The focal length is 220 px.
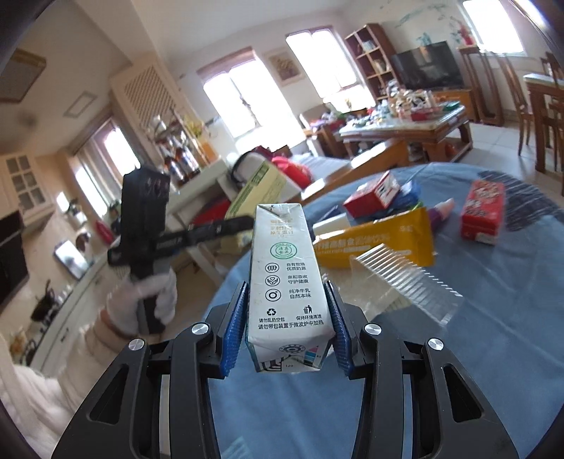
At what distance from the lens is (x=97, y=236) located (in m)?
2.00

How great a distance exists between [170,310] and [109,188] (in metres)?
3.42

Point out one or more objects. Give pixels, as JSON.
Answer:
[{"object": "ribbed clear plastic tray", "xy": [405, 282]}, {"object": "yellow snack bag", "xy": [374, 244]}]

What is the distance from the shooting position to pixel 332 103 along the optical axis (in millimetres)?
3418

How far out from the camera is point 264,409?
0.583 feet

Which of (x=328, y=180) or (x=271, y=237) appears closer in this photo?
(x=271, y=237)

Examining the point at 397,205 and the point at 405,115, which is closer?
the point at 397,205

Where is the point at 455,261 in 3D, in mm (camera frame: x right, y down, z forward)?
(206, 29, 200)

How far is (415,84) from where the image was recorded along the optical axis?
101.73 inches

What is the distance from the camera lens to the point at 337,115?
3.10 meters

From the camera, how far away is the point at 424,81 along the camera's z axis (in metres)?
2.36

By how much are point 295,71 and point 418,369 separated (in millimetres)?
4313

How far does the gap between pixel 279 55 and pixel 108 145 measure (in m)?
3.28

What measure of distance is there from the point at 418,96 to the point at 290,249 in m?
2.58

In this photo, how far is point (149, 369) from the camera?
6.2cm

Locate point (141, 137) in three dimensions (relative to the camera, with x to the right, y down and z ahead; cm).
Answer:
(-148.3, -103.3, 176.8)

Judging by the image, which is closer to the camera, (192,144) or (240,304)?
(240,304)

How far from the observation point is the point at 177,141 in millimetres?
1155
